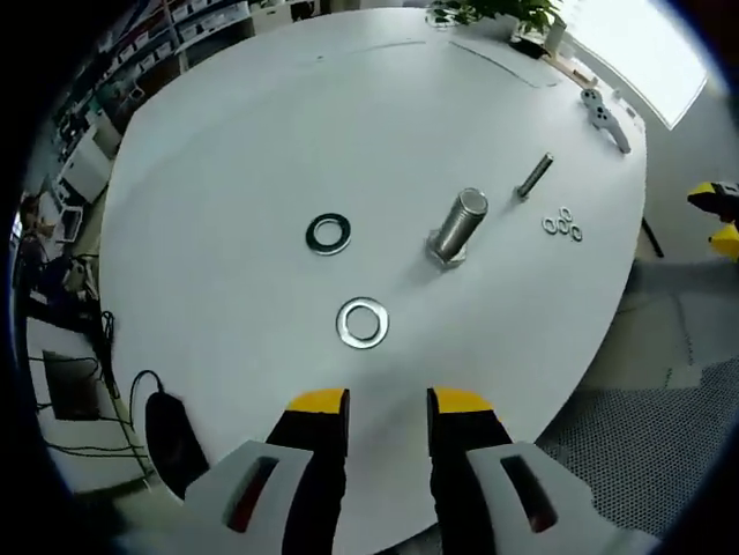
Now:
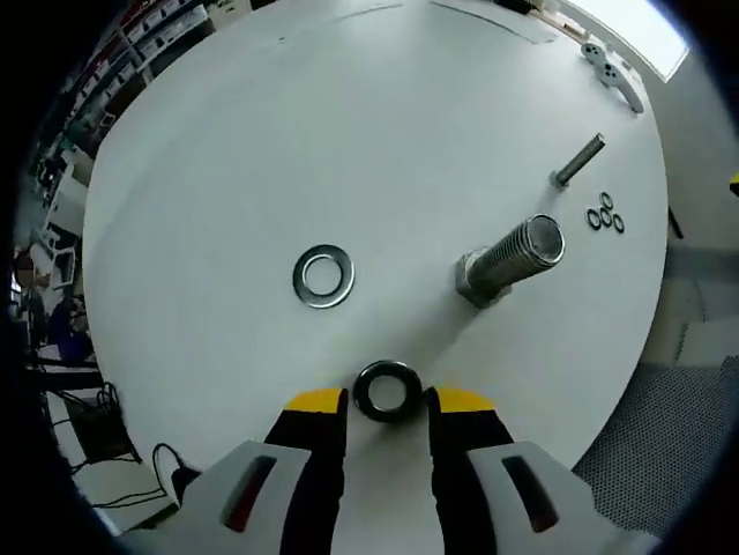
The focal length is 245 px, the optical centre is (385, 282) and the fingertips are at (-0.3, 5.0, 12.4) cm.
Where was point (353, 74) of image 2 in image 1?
[374, 98]
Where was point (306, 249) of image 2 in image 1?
[319, 214]
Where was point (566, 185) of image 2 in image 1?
[526, 197]
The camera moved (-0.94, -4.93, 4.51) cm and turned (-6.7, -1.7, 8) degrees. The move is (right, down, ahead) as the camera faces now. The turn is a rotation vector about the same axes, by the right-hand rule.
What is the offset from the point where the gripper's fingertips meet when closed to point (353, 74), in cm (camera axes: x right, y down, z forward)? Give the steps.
Same point in image 1: (374, 98)
Lens distortion: too large to triangulate
Depth ≈ 17.0 cm
Right of the camera ≈ -3.0 cm
Down from the camera ≈ -19.8 cm
From the fingertips = (right, down, depth) − fingertips = (-3.0, -19.8, 17.0) − (-0.3, 5.0, 12.4) = (-2.7, -24.8, 4.6) cm
Between the fingers? no
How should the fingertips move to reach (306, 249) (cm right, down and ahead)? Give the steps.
Same point in image 1: (319, 214)
Lens distortion: small
Corrected for the turn = (319, 214) rotated by (6.7, 1.7, -8) degrees = (313, 193)
Parallax in y = 193 − 249 = -56 px
Pixels from centre = 193 − 282 = -89 px
Depth = (focal length × move down − pixels from centre × move ahead) ÷ parallax = (245 × (-4.93) − (-89) × 4.51) ÷ (-56) = (-1207.85 − (-401.39)) ÷ (-56) = -806.46 ÷ (-56) = 14.4 cm
Right of the camera ≈ -4.8 cm
Down from the camera ≈ -2.0 cm
From the fingertips = (right, down, depth) − fingertips = (-4.8, -2.0, 14.4) − (-0.3, 5.0, 12.4) = (-4.5, -7.0, 2.0) cm
Between the fingers? no
